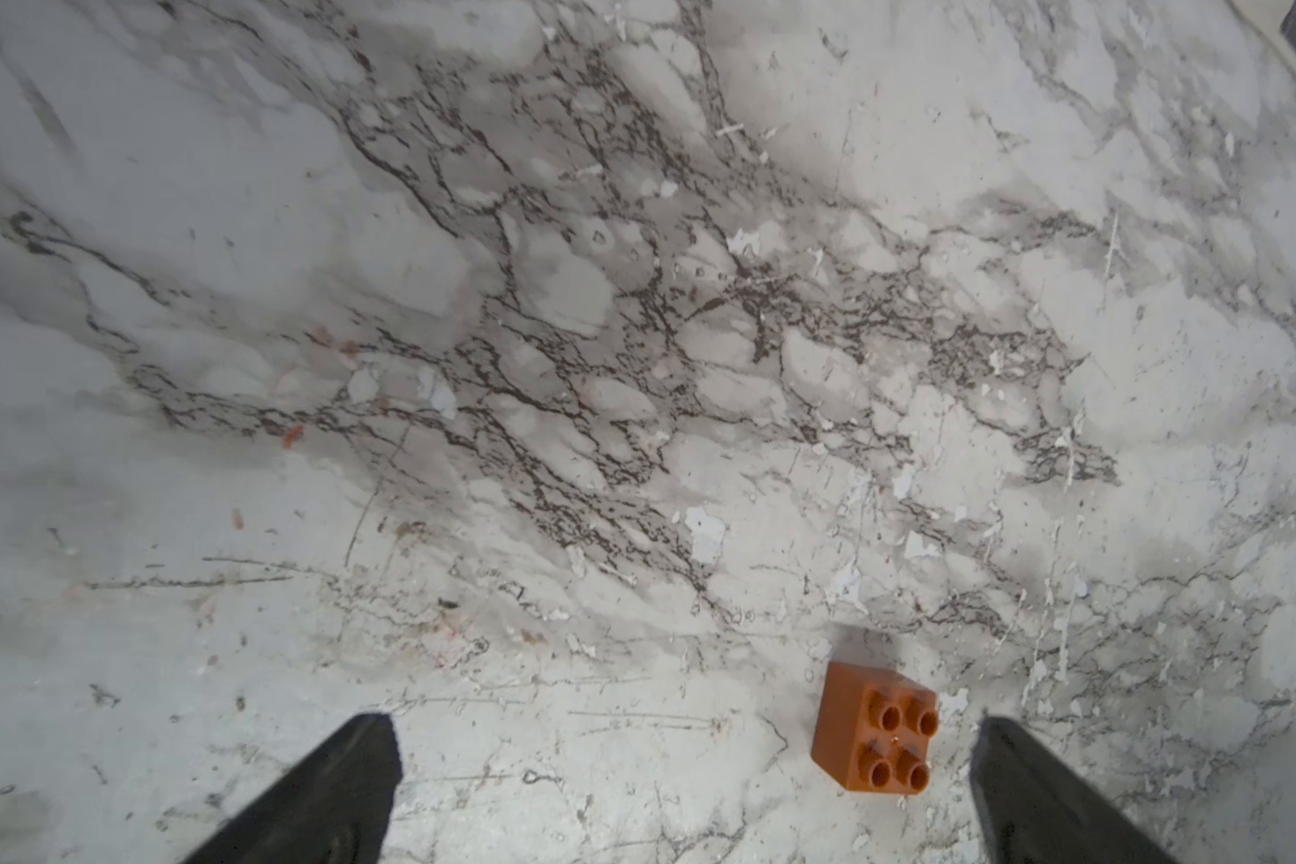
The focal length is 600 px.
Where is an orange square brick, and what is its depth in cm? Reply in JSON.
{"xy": [876, 726], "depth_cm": 18.4}
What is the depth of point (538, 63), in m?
0.169
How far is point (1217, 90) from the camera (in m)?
0.298
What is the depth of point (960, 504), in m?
0.228
